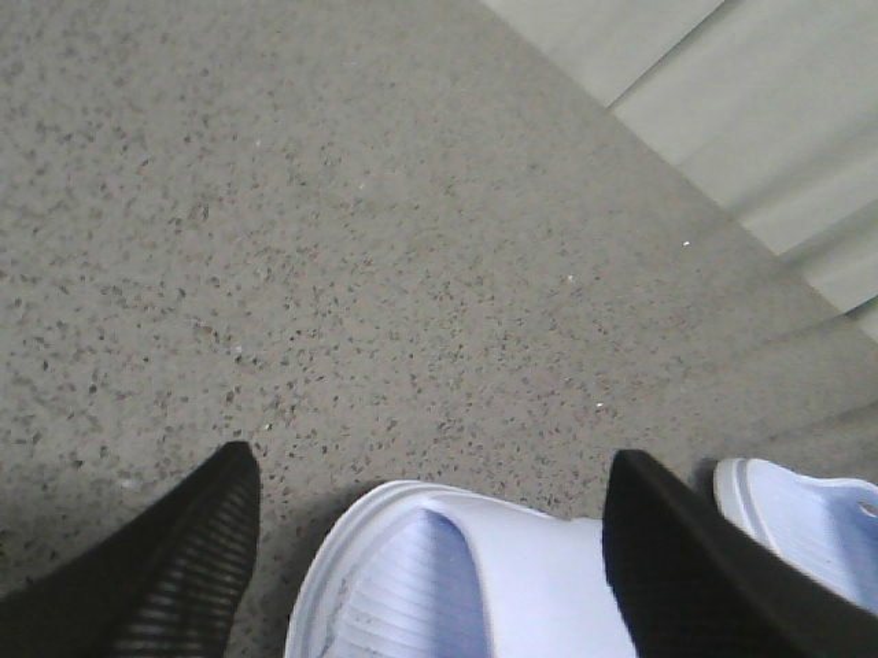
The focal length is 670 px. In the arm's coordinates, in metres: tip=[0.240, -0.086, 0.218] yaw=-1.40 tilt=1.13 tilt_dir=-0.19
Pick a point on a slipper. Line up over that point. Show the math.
Slipper: at (428, 569)
Going straight down, the gripper lands at: (187, 605)
Offset right in the picture ≈ 0.067 m
Offset up in the picture ≈ 0.018 m
Picture right, in the arm's axes = (cos(yaw), sin(yaw)) = (cos(-1.40), sin(-1.40)) = (0.170, -0.985)
Picture up, in the arm's axes = (-sin(yaw), cos(yaw)) = (0.985, 0.170)
Move = offset right × picture right + offset up × picture up = 0.067 × (0.170, -0.985) + 0.018 × (0.985, 0.170) = (0.029, -0.063) m
Goal = tip + move = (0.240, -0.086) + (0.029, -0.063) = (0.269, -0.149) m
Length of the move = √(0.029² + (-0.063)²) = 0.069 m
Already lined up (within 0.02 m)? 0.069 ≥ 0.02, so no
